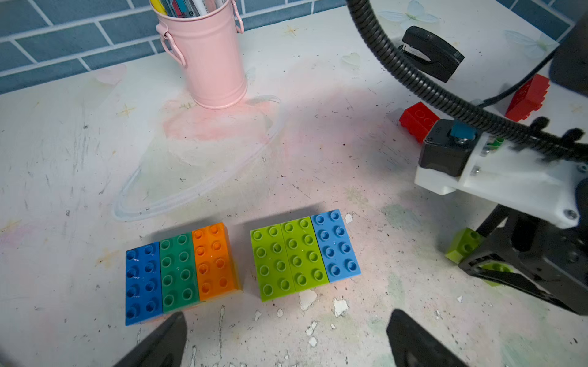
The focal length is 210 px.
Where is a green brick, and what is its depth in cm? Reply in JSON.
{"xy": [176, 249], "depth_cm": 20.3}
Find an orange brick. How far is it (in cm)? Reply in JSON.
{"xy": [215, 264], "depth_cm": 19.3}
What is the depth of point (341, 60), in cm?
37.1
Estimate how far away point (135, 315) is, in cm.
17.7
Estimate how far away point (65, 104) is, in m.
0.34
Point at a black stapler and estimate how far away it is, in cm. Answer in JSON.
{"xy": [442, 64], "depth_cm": 33.3}
